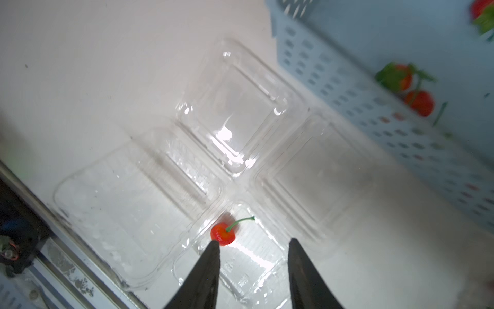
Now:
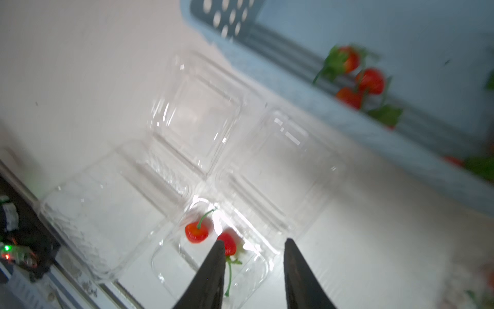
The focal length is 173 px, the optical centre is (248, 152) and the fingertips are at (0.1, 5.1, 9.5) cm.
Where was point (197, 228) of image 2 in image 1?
[226, 231]
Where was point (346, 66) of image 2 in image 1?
[401, 84]
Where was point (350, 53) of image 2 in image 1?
[407, 73]
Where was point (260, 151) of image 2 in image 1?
[297, 155]
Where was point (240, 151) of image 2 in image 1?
[277, 153]
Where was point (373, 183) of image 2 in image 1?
[403, 197]
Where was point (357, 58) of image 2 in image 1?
[411, 79]
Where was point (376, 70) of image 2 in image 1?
[428, 93]
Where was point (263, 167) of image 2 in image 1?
[299, 172]
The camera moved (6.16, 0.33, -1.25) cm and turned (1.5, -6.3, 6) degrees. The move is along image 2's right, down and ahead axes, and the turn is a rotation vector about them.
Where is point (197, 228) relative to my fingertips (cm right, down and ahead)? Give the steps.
Same point in image 1: (226, 231)
Lens distortion: small
With the camera's turn undone = (226, 231) rotated by (-1.5, 6.3, -6) degrees = (254, 237)
Shift in x = 254 − 197 = 57 px
Pixels from centre = 254 − 248 = 6 px
Depth = (focal length × move right − pixels from centre × move ahead) / shift = (173 × 6.16 − 6 × (-1.25)) / 57 = (1065.68 − (-7.5)) / 57 = 1073.18 / 57 = 18.8 cm
Right of the camera ≈ -5.5 cm
Down from the camera ≈ 7.7 cm
From the fingertips = (right, down, depth) − fingertips = (-5.5, 7.7, 18.8) − (0.1, 5.1, 9.5) = (-5.6, 2.6, 9.3) cm
Is that point where the fingertips would close? no
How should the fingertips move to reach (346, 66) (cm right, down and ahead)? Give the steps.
Same point in image 1: (401, 84)
Lens distortion: small
With the camera's turn undone = (401, 84) rotated by (-1.5, 6.3, -6) degrees = (427, 64)
Shift in x = 427 − 346 = 81 px
Pixels from centre = 427 − 248 = 179 px
Depth = (focal length × move right − pixels from centre × move ahead) / shift = (173 × 6.16 − 179 × (-1.25)) / 81 = (1065.68 − (-223.75)) / 81 = 1289.43 / 81 = 15.9 cm
Right of the camera ≈ 9.0 cm
Down from the camera ≈ -7.4 cm
From the fingertips = (right, down, depth) − fingertips = (9.0, -7.4, 15.9) − (0.1, 5.1, 9.5) = (8.9, -12.5, 6.4) cm
Is that point where the fingertips would close? no
